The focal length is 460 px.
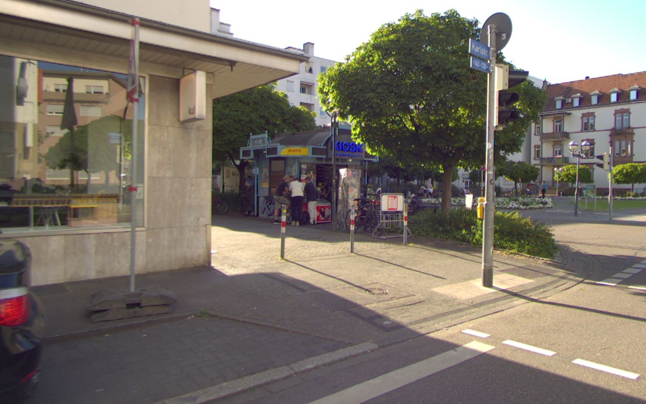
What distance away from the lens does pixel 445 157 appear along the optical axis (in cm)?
1294

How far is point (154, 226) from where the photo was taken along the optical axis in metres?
6.86

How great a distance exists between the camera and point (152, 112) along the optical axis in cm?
677

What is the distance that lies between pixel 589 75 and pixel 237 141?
2913 inches

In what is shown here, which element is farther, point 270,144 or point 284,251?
point 270,144

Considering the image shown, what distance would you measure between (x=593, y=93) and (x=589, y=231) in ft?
215

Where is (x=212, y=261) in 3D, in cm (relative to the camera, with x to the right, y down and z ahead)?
(-180, 93, 760)

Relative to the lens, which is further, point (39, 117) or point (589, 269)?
point (39, 117)

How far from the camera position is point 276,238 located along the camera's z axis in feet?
35.5

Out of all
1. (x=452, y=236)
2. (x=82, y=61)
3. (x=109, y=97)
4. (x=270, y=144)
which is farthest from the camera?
(x=270, y=144)

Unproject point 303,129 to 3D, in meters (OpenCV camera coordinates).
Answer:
(-0.93, -3.39, 22.29)

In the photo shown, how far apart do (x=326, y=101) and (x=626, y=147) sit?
74.7 m

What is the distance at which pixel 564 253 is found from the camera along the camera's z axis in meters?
10.0

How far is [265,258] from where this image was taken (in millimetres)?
8209

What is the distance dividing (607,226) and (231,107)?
1592 cm

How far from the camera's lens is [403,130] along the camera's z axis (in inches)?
503

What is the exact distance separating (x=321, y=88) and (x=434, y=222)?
468 cm

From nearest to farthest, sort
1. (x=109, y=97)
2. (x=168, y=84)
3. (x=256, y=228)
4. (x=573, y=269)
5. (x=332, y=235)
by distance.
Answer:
(x=168, y=84)
(x=573, y=269)
(x=109, y=97)
(x=332, y=235)
(x=256, y=228)

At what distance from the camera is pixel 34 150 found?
11254 millimetres

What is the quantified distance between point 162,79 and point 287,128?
1449 cm

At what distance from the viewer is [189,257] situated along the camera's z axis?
7.21m

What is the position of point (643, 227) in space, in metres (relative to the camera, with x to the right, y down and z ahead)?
(11.88, 0.92, 16.28)
